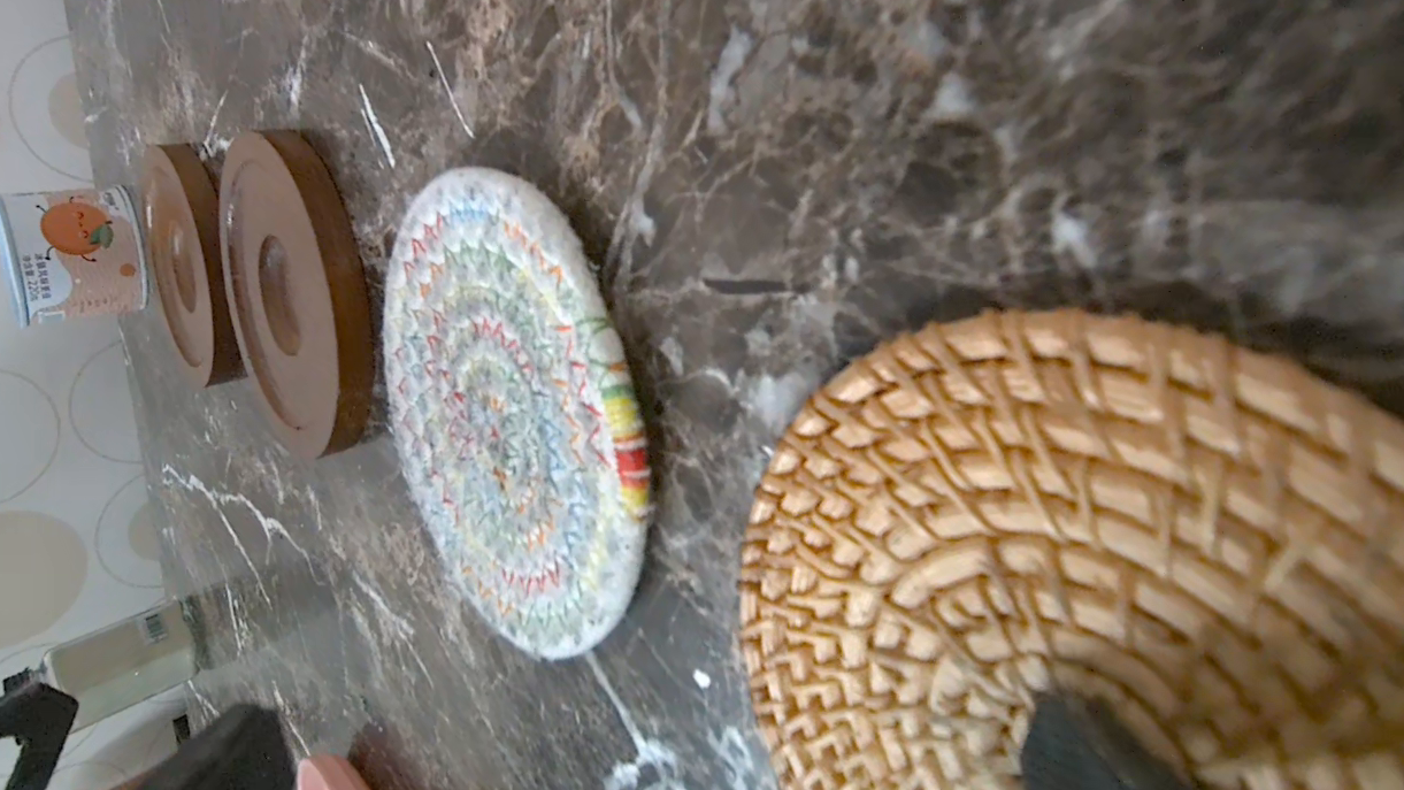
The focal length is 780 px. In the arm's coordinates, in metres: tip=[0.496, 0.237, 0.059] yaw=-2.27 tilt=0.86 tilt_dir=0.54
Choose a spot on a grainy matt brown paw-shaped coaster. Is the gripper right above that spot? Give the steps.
Grainy matt brown paw-shaped coaster: at (294, 223)
Where the gripper would land: (829, 614)
Offset right in the picture ≈ -0.200 m
Offset up in the picture ≈ 0.038 m
Picture right, in the arm's axes = (cos(yaw), sin(yaw)) = (cos(-2.27), sin(-2.27)) = (-0.644, -0.765)
Picture up, in the arm's axes = (-sin(yaw), cos(yaw)) = (0.765, -0.644)
Move = offset right × picture right + offset up × picture up = -0.200 × (-0.644, -0.765) + 0.038 × (0.765, -0.644) = (0.158, 0.129) m
Goal = tip + move = (0.496, 0.237) + (0.158, 0.129) = (0.654, 0.366) m
Distance to move = √(0.158² + 0.129²) = 0.204 m
Lined up (within 0.02 m)? 0.204 ≥ 0.02, so no
